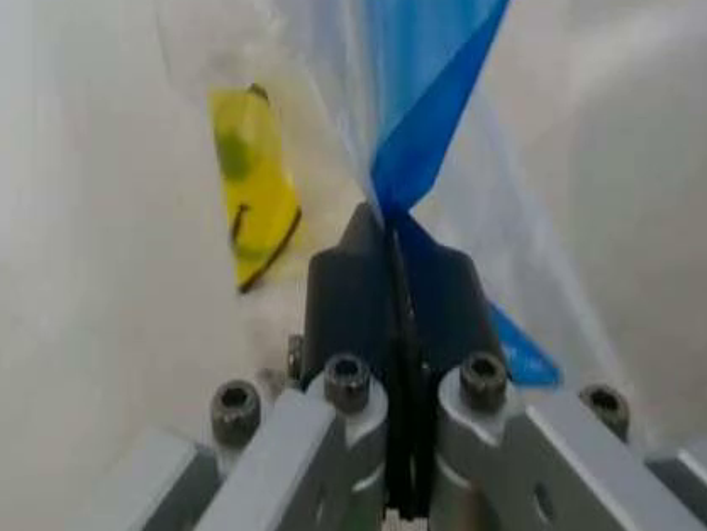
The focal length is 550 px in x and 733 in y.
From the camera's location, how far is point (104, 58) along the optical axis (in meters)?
0.209

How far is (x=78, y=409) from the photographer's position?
262 mm

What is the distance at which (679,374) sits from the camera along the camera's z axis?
427mm

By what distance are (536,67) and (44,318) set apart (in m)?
0.334

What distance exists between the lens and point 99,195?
22.8 cm

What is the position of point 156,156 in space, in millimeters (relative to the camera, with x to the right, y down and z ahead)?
(-85, -35, 234)

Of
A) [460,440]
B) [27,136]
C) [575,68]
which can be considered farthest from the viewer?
[575,68]

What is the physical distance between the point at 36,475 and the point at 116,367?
0.056 meters

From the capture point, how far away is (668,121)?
0.405m

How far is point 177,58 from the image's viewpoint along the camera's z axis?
0.723 ft

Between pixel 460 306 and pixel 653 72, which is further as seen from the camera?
pixel 653 72

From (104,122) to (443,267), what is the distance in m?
0.161

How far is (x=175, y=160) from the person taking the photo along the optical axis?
23.9 cm

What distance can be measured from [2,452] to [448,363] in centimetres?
24.1

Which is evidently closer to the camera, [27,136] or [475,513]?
[475,513]

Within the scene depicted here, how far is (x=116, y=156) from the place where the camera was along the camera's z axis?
0.740 feet

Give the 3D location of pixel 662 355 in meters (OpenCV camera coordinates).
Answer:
(0.236, 0.051, 0.432)

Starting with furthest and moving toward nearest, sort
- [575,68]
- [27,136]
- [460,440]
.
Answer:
[575,68], [27,136], [460,440]

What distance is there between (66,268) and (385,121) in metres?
0.166

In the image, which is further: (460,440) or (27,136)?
(27,136)

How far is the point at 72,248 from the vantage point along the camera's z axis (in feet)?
0.757

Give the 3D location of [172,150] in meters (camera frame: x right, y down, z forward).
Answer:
(-0.079, -0.038, 0.237)
